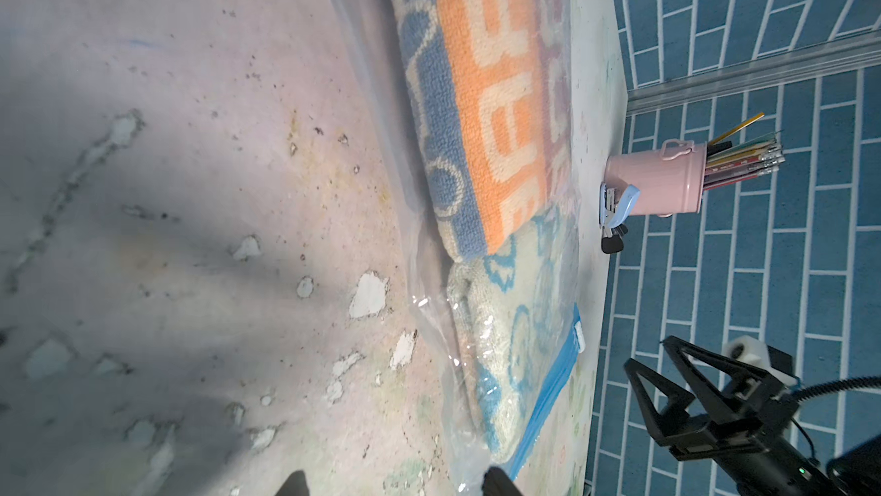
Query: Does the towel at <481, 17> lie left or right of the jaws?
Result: For the towel at <481, 17>, it's right.
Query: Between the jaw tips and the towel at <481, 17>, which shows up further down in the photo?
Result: The jaw tips are further down in the photo.
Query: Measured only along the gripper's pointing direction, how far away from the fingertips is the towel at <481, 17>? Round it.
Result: Close to 0.09 meters.
